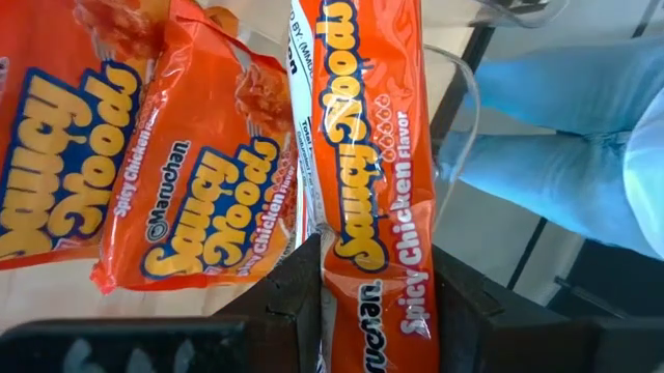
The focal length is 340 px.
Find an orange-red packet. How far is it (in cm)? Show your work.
Location: (369, 155)
Edges: (319, 189), (432, 180)
Span in the image = √((432 − 319)² + (189 − 180)²) = 113 px
Real span ≈ 2.7 cm
Distance = focal length × real span ÷ span in the image = 340 × 2.7 ÷ 113 = 8.1 cm
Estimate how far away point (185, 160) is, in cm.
15.8
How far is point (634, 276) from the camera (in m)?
1.86
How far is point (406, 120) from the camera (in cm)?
7.9
